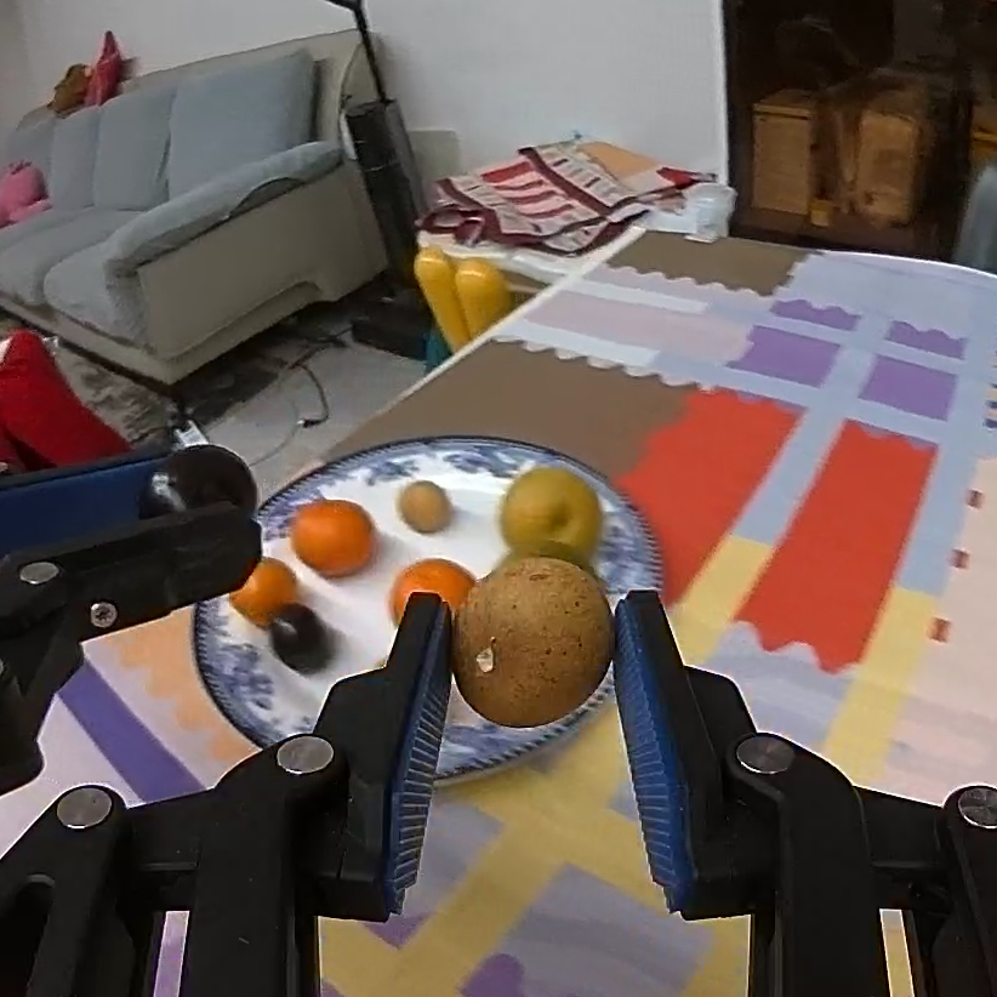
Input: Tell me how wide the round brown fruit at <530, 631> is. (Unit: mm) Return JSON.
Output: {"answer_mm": 25}
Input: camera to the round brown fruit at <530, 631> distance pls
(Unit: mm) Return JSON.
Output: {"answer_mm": 109}
